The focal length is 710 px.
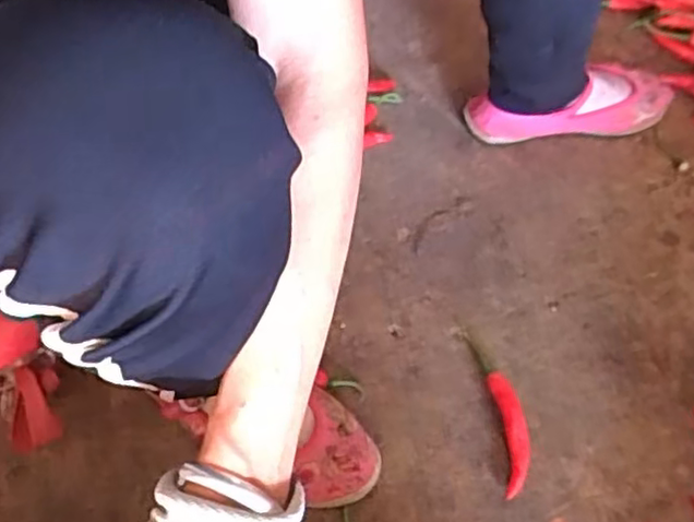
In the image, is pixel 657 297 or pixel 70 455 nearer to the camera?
pixel 70 455

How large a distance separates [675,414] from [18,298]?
0.575m

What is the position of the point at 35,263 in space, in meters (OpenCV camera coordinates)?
(-0.094, 0.001, 0.209)

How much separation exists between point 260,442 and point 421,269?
0.398 metres

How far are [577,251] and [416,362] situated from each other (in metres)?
0.216

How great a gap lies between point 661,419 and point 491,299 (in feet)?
0.584

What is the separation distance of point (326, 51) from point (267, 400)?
0.161 m

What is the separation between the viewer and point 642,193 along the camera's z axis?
0.777 metres

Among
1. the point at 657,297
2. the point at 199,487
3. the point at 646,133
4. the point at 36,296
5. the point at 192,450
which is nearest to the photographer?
the point at 36,296

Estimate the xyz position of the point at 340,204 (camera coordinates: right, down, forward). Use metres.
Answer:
(-0.003, -0.027, 0.338)

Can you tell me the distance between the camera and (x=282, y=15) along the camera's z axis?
31.1 centimetres

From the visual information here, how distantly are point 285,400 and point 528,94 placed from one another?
467mm

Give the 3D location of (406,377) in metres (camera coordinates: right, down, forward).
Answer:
(0.052, 0.103, 0.627)

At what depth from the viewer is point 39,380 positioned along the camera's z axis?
53.0 centimetres

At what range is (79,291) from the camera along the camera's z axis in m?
0.220

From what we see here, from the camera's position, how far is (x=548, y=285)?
695 millimetres

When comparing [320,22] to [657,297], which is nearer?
[320,22]

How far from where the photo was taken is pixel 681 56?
862 millimetres

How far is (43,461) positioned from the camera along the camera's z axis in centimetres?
55.3

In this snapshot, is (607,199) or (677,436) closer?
(677,436)

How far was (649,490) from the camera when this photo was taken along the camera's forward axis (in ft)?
1.936

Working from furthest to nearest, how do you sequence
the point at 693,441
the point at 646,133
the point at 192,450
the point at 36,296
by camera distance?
1. the point at 646,133
2. the point at 693,441
3. the point at 192,450
4. the point at 36,296

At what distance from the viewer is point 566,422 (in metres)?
0.615
